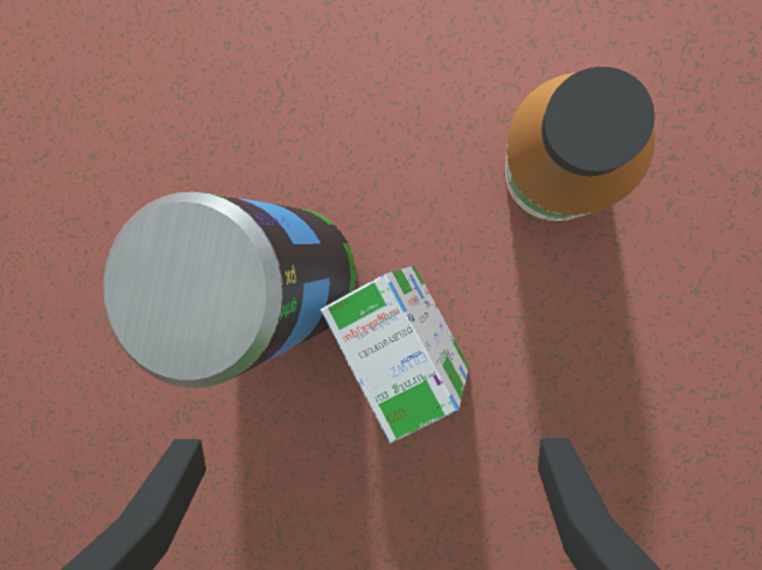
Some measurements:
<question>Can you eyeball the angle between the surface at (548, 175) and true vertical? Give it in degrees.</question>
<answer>26</answer>
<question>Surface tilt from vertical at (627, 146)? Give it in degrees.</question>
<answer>90</answer>
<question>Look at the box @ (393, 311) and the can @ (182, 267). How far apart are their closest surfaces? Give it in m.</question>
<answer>0.006</answer>
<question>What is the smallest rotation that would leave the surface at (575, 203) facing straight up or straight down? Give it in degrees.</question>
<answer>64</answer>
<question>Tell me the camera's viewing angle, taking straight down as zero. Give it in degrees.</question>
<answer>14</answer>
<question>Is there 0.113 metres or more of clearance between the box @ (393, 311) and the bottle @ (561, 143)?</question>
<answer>Nope.</answer>
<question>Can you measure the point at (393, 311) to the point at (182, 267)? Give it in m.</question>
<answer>0.082</answer>
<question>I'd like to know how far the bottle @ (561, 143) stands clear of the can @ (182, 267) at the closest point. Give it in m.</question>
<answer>0.090</answer>
